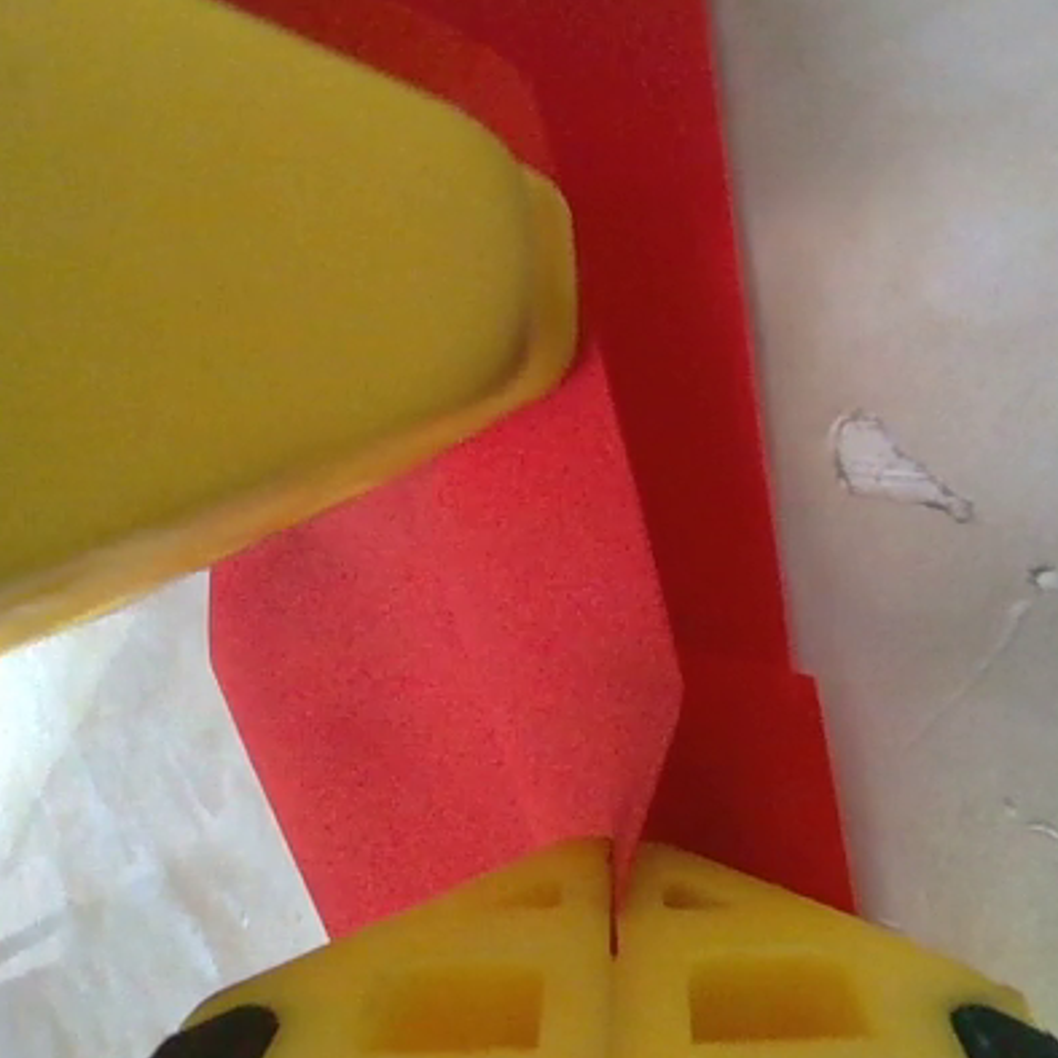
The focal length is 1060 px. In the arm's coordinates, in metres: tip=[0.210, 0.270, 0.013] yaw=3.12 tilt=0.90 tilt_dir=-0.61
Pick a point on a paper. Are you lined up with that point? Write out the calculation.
Paper: at (449, 651)
Going straight down, the gripper lands at: (658, 879)
Gap right in the picture ≈ -0.028 m
Gap up in the picture ≈ 0.019 m
Picture right, in the arm's axes = (cos(yaw), sin(yaw)) = (cos(3.12), sin(3.12)) = (-1.000, 0.022)
Picture up, in the arm's axes = (-sin(yaw), cos(yaw)) = (-0.022, -1.000)
Move = gap right × picture right + gap up × picture up = -0.028 × (-1.000, 0.022) + 0.019 × (-0.022, -1.000) = (0.028, -0.020) m
New position = tip + move = (0.210, 0.270) + (0.028, -0.020) = (0.238, 0.250) m
Distance to move = √(0.028² + (-0.020)²) = 0.034 m
Lined up (within 0.02 m)? 0.034 ≥ 0.02, so no
